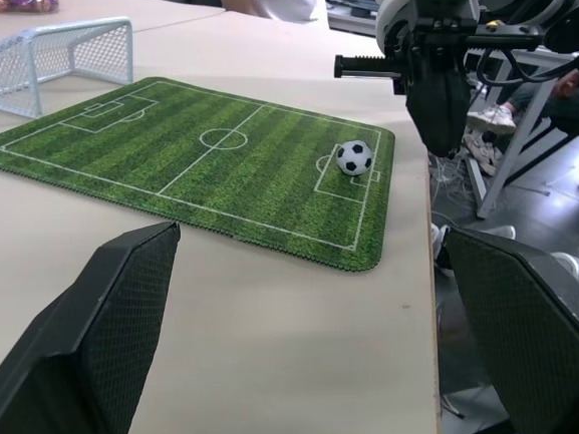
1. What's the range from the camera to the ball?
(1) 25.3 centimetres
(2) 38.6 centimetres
(1) 25.3 centimetres
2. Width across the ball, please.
2.2 centimetres
